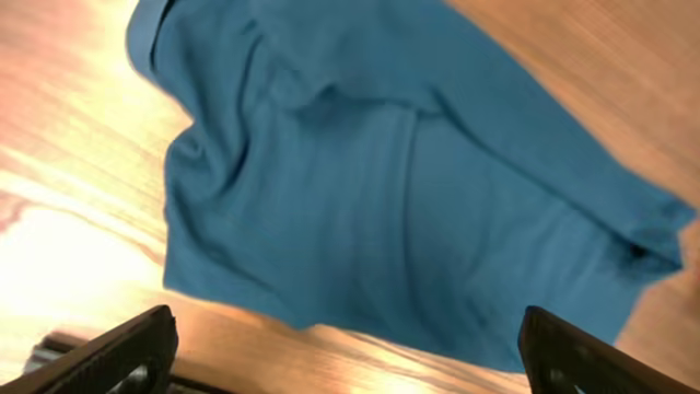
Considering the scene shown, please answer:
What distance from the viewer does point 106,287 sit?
35.9 centimetres

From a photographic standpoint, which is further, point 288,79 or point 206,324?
point 206,324

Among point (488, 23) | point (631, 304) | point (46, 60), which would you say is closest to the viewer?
point (46, 60)

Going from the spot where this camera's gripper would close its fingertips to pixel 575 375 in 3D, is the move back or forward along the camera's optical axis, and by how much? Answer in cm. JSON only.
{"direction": "back", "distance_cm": 2.1}

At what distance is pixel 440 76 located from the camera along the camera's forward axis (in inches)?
15.32

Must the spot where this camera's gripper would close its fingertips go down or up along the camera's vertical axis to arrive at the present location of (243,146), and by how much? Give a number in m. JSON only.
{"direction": "up", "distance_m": 0.087}

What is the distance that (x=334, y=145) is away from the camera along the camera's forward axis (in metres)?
0.382

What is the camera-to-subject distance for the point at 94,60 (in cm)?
32.8

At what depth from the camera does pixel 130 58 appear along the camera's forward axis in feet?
1.092

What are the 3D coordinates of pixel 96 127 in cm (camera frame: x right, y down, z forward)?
(-24.3, -6.7, 33.6)

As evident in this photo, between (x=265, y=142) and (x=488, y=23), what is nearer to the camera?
(x=265, y=142)

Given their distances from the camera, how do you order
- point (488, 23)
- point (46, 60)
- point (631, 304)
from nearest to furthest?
point (46, 60) → point (488, 23) → point (631, 304)

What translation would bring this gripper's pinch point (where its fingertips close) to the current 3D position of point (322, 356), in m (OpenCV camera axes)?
(-0.033, 0.153, 0.322)

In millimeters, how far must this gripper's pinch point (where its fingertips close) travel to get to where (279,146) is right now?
298

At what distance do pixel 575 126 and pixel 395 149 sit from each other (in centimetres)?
23.2

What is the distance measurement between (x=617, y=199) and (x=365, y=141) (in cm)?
33.8

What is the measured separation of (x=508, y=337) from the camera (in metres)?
0.463

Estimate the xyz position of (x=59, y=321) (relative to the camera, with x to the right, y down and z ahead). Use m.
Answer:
(-0.294, 0.124, 0.354)

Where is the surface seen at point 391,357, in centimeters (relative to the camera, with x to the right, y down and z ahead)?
(4.9, 19.6, 43.6)

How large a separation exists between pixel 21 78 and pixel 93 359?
0.381 meters

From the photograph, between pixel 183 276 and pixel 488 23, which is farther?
pixel 488 23

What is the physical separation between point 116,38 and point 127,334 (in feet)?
1.160

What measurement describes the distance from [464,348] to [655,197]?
1.078 ft

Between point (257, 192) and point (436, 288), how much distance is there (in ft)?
0.790

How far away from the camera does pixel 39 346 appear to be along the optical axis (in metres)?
0.354

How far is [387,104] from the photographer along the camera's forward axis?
0.385 meters

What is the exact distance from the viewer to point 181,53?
333 mm
